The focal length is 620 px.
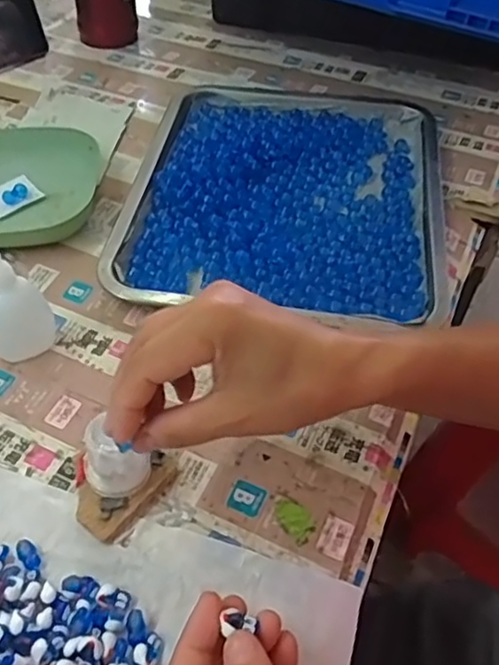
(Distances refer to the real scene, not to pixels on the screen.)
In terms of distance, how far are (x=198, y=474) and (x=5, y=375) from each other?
0.156m

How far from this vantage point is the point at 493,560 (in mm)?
987

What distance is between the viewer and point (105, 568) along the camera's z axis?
34.3 cm

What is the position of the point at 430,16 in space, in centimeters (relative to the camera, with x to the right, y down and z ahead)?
(16.7, -29.9, 59.0)

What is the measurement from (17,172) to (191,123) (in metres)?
0.177

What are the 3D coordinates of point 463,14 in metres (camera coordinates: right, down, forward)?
(0.190, -0.288, 0.566)

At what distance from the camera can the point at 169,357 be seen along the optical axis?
28.7 cm

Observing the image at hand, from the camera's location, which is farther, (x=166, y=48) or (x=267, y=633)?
(x=166, y=48)

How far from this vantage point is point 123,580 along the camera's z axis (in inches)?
13.41

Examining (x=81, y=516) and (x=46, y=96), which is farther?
(x=46, y=96)

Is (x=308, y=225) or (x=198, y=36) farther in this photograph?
(x=198, y=36)

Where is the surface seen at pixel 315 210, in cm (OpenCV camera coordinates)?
(5.4, -10.6, 53.5)

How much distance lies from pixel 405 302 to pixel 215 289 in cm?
20.9

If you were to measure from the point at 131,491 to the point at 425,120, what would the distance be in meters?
0.448

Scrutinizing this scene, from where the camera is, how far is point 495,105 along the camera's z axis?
0.680 metres

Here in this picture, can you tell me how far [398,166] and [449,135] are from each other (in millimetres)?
95

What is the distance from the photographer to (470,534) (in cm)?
98.3

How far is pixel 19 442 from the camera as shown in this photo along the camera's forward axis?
397mm

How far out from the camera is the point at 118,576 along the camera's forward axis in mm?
342

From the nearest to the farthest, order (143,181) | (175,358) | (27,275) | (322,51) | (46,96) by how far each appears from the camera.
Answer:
(175,358) < (27,275) < (143,181) < (46,96) < (322,51)

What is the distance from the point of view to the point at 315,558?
1.169 ft

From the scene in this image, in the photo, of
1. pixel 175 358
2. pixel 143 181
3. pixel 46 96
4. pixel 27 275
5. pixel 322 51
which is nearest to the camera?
pixel 175 358

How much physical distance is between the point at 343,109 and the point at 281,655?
0.504 metres
